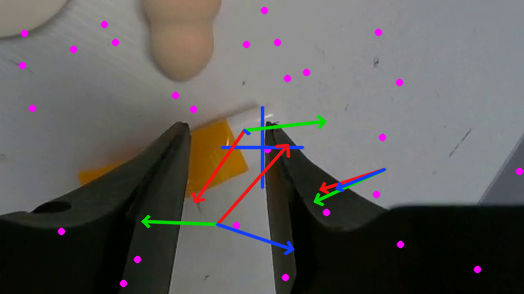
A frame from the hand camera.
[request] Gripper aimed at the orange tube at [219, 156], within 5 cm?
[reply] No.
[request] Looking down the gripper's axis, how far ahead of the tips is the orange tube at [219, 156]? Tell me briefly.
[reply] 3.4 cm forward.
